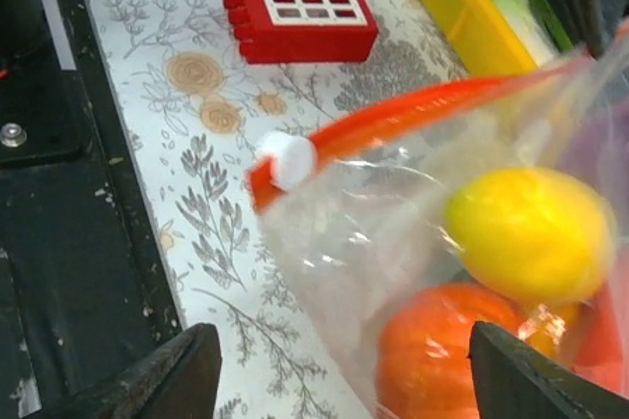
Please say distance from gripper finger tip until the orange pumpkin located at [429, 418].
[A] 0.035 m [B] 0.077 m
[B] 0.077 m
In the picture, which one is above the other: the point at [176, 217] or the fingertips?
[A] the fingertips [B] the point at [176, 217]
[B] the point at [176, 217]
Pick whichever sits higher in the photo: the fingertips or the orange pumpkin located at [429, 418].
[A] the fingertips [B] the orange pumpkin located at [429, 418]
[A] the fingertips
